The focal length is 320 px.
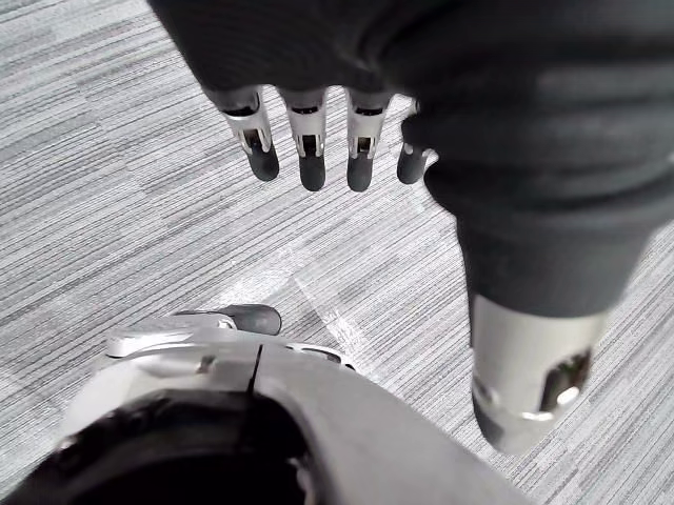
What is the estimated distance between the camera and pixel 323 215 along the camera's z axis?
0.589m

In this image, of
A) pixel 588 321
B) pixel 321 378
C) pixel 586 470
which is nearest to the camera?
pixel 588 321

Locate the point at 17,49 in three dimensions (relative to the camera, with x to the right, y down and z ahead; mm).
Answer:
(-522, -338, 492)

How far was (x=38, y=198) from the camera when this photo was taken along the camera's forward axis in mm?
490

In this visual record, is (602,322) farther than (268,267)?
No

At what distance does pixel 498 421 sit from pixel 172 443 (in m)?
0.114

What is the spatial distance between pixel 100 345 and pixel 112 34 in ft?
1.678

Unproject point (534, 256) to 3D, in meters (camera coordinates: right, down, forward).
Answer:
(0.035, -0.001, 0.060)

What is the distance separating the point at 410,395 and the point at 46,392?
592mm

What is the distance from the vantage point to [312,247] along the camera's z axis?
0.581 meters

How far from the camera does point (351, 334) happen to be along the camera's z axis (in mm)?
592

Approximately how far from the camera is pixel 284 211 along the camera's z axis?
1.876 feet

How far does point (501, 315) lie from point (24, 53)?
2.533ft

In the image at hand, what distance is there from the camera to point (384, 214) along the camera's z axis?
2.035 feet

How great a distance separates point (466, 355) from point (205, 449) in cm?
62.6

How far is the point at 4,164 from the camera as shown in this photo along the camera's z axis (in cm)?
48.0

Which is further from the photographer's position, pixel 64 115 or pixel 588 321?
pixel 64 115

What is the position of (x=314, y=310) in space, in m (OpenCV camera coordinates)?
(-0.057, 0.088, 0.577)

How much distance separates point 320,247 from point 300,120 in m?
0.442

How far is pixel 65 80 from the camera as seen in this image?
50.8cm

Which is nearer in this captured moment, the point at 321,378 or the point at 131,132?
the point at 321,378

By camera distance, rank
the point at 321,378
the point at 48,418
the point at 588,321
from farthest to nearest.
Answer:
1. the point at 48,418
2. the point at 321,378
3. the point at 588,321

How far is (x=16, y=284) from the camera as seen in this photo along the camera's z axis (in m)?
0.474
